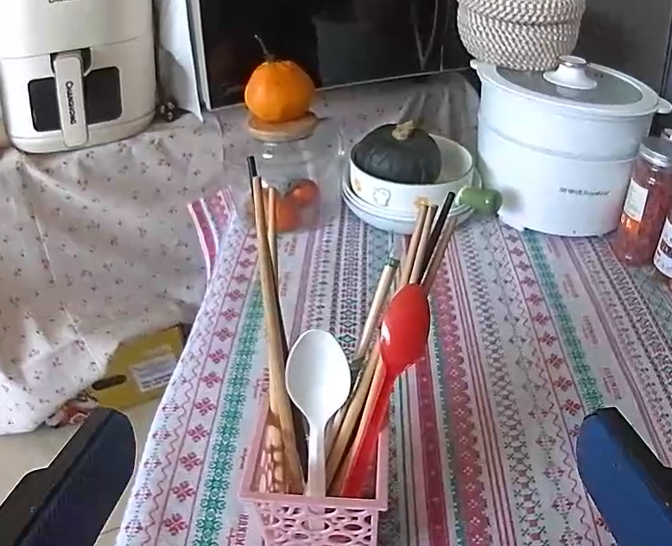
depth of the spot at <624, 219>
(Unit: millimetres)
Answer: Its depth is about 565 millimetres.
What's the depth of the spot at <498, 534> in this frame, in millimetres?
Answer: The camera is 327 millimetres from the spot at <498, 534>.
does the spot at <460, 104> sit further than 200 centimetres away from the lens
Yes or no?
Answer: No.
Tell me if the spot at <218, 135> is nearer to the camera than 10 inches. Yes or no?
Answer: No.
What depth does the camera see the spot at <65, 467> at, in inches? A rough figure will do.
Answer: Roughly 3 inches.
